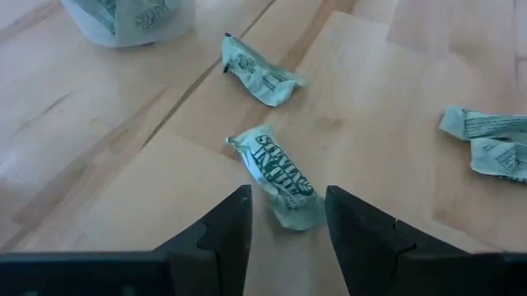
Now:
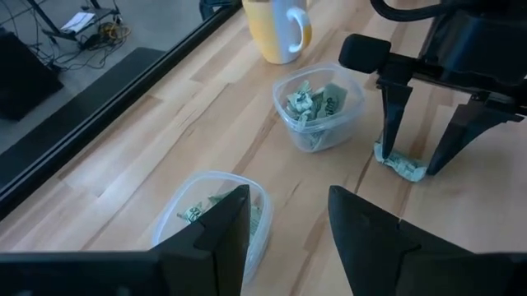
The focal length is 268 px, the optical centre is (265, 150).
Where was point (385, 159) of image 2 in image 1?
[231, 63]
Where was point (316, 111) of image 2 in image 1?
out of view
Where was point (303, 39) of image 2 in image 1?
out of view
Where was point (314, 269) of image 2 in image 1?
hidden
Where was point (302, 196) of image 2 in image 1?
[63, 116]
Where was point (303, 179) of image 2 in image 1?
[79, 89]
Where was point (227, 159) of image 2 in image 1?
out of view
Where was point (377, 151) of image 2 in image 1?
[225, 52]
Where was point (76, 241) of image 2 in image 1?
out of view
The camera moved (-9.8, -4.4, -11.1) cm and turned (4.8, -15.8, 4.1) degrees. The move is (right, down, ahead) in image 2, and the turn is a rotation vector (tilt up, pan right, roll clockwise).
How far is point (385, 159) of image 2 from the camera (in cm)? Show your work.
Match in image 1: (231, 63)
Lens distortion: small
Without the rotation = (231, 63) rotated by (-4.8, 15.8, -4.1) degrees = (300, 87)
Shift in x = 300 - 385 = -85 px
Pixels from centre = 300 - 265 = 35 px
Depth = (focal length · move right - pixels from centre · move ahead) / shift = (268 · (-9.8) - 35 · (-11.1)) / (-85) = (-2626.4 - (-388.5)) / (-85) = -2237.9 / (-85) = 26.3 cm
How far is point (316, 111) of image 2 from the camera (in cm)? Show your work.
Match in image 1: out of view, so can't triangulate
Estimated depth ≈ 27.1 cm
